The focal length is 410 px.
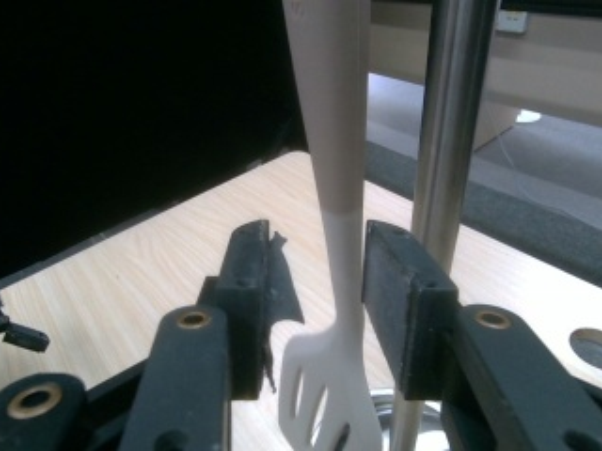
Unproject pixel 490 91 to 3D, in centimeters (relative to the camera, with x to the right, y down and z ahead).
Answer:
(73.3, -52.4, 162.5)

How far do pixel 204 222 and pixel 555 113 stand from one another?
1.45 metres

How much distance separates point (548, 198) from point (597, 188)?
218 millimetres

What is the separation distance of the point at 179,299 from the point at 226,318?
0.44m

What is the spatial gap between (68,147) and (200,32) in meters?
0.33

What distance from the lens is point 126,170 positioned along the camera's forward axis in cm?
77.0

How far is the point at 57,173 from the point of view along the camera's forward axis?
68.9 centimetres

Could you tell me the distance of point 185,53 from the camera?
30.53 inches

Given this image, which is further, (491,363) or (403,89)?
(403,89)

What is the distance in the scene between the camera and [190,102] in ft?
2.68

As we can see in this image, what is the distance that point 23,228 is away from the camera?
0.68 meters

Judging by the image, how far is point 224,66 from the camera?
2.767 feet

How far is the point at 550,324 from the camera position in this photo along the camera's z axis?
0.44 meters

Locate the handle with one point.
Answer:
(343, 188)

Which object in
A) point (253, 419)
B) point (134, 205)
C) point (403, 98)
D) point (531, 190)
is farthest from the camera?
point (403, 98)

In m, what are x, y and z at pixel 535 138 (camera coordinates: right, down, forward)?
(1.153, -0.432, 2.072)

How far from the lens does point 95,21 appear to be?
0.66 meters

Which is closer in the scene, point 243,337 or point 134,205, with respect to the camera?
point 243,337
